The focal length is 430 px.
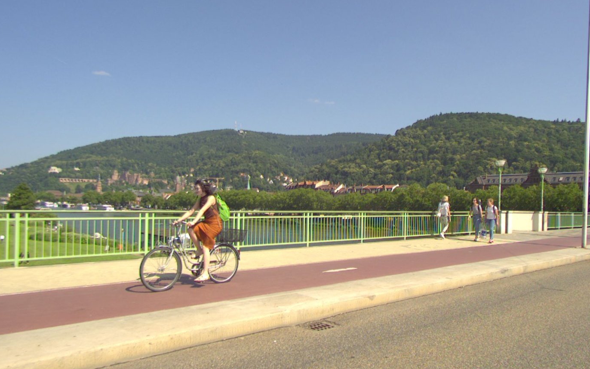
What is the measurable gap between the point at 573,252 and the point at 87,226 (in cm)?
1344

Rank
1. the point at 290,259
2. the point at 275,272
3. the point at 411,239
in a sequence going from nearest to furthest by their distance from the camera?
the point at 275,272
the point at 290,259
the point at 411,239

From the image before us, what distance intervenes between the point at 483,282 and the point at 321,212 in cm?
551

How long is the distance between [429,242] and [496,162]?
28.1 ft

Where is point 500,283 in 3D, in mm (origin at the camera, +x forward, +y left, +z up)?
(8505, -4167, -1935)

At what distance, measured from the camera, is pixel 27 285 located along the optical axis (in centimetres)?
647

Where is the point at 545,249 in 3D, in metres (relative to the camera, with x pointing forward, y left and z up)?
(13.76, -8.19, -2.03)

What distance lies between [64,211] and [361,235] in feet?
29.5

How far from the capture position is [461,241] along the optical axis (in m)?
15.6

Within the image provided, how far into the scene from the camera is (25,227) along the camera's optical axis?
8.14 meters

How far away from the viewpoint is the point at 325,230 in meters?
13.2

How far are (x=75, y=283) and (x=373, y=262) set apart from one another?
620 cm

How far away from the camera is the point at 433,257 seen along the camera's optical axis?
10.8 meters

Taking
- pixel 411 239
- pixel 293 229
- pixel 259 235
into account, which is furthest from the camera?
pixel 411 239

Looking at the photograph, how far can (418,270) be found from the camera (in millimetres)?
8757

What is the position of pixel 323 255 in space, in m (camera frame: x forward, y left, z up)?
(10.74, -0.71, -1.73)

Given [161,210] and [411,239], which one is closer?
[161,210]

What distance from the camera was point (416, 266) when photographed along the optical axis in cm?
928

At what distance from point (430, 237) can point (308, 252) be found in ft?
23.7

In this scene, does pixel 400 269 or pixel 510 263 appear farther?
pixel 510 263

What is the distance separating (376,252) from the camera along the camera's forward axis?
11.7 metres

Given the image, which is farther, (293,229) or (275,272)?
(293,229)

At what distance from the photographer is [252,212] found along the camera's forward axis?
11455 mm
